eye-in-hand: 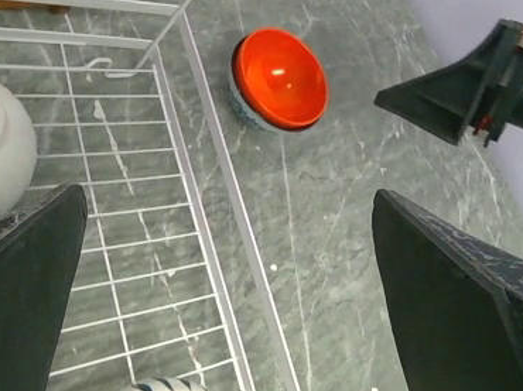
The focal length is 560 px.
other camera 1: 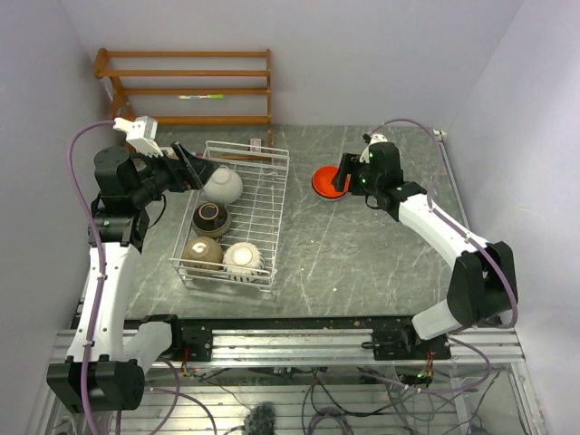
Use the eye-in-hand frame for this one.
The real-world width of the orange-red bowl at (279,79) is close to eleven centimetres.
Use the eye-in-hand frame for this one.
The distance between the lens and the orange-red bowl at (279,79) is sixty-two centimetres.
